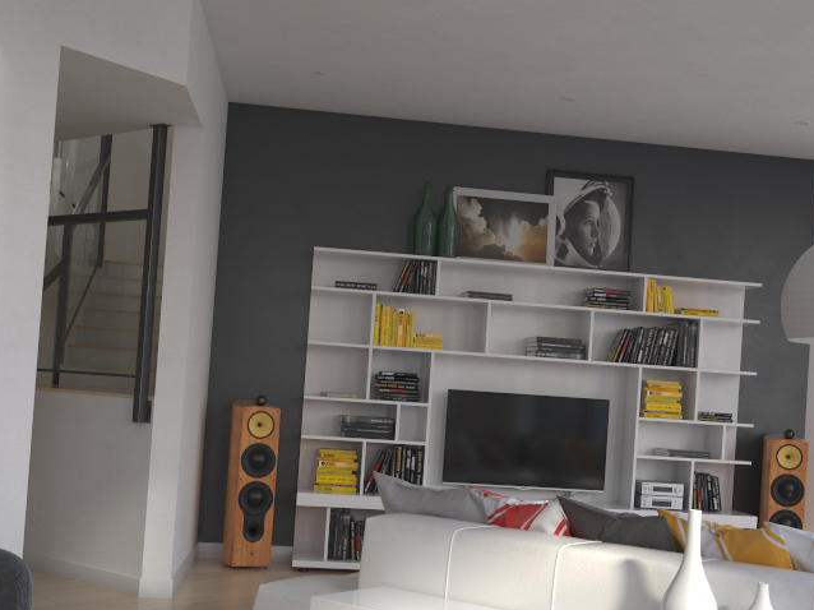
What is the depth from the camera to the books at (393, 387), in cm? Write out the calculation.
Edges: (374, 386), (419, 387)
True span across the view ~ 29.7 cm
Apparent span = sqrt((419 - 374)**2 + (387 - 386)**2) = 45 px
Focal length ~ 1130 px
Distance = focal length * true span / apparent span = 1130 * 29.7 / 45 = 745.8 cm
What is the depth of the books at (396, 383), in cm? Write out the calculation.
Edges: (379, 383), (418, 383)
True span across the view ~ 25.1 cm
Apparent span = 418 - 379 = 39 px
Distance = focal length * true span / apparent span = 1130 * 25.1 / 39 = 727.3 cm
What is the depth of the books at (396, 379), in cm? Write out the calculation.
Edges: (374, 377), (418, 378)
True span across the view ~ 28.7 cm
Apparent span = sqrt((418 - 374)**2 + (378 - 377)**2) = 44 px
Distance = focal length * true span / apparent span = 1130 * 28.7 / 44 = 737.1 cm
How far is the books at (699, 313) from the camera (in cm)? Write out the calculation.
Edges: (674, 310), (718, 314)
True span across the view ~ 30.5 cm
Apparent span = sqrt((718 - 674)**2 + (314 - 310)**2) = 44 px
Distance = focal length * true span / apparent span = 1130 * 30.5 / 44 = 783.3 cm
